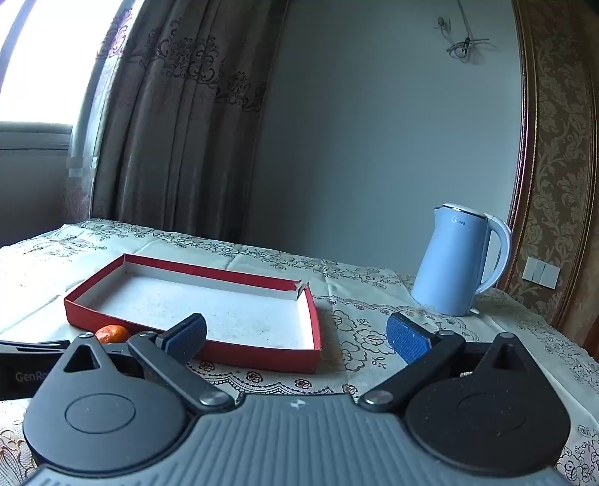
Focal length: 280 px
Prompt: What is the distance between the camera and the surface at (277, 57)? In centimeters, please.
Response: 127.1 cm.

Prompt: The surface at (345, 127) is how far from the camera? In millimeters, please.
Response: 1209 mm.

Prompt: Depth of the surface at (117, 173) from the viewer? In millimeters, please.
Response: 749 mm.

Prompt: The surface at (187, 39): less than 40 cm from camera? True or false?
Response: False.

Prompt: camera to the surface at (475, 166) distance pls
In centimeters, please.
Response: 98.1 cm.

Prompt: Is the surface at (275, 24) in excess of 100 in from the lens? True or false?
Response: False.

